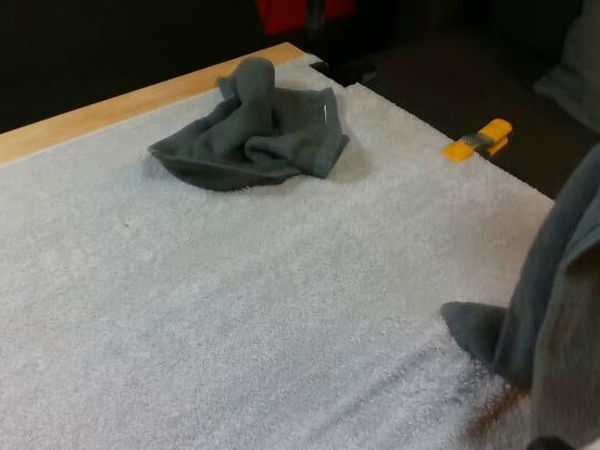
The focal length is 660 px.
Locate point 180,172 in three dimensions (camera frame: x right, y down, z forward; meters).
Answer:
(-0.106, -0.047, 0.599)

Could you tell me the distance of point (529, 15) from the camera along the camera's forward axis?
3.853 ft

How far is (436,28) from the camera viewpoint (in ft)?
3.99

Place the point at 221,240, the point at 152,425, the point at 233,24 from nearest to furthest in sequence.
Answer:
the point at 152,425, the point at 221,240, the point at 233,24

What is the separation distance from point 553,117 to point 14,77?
84.5cm

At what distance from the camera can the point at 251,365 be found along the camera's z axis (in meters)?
0.48

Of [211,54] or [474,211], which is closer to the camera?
[474,211]

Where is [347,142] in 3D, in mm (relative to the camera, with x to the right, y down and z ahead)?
(48, -83, 674)

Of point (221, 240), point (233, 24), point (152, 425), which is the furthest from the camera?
point (233, 24)

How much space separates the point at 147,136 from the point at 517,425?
0.42 meters

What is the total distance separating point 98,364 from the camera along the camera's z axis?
1.520 feet

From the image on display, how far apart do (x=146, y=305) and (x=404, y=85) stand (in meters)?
0.79

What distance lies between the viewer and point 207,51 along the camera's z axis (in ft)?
3.51

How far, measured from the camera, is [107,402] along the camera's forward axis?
0.45 meters

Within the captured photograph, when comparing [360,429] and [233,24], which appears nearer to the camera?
[360,429]

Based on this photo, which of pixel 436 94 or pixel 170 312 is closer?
pixel 170 312

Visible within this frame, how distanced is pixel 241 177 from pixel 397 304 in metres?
0.18

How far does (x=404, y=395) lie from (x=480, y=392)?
65 millimetres

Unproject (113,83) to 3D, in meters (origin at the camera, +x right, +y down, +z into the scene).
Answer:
(-0.271, -0.207, 0.990)

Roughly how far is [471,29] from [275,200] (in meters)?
0.89

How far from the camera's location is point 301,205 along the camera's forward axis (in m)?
0.61

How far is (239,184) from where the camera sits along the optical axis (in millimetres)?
608

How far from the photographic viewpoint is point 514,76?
1.22 meters
